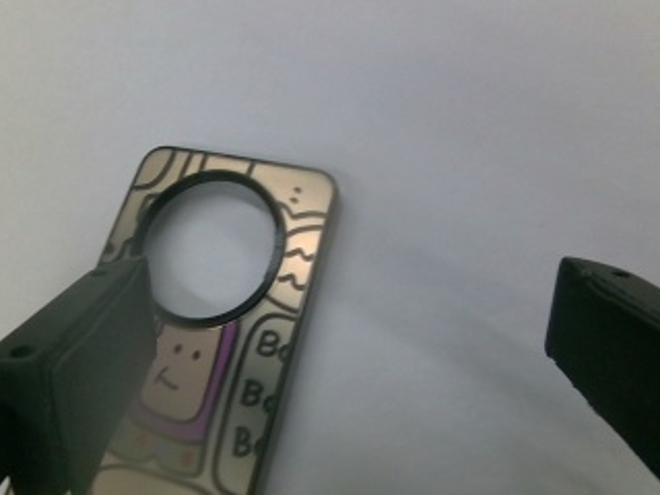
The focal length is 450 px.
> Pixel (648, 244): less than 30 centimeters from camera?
Yes.
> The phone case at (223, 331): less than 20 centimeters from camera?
Yes.
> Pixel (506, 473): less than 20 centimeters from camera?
Yes.
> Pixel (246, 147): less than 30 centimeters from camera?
Yes.
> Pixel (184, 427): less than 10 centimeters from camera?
No.
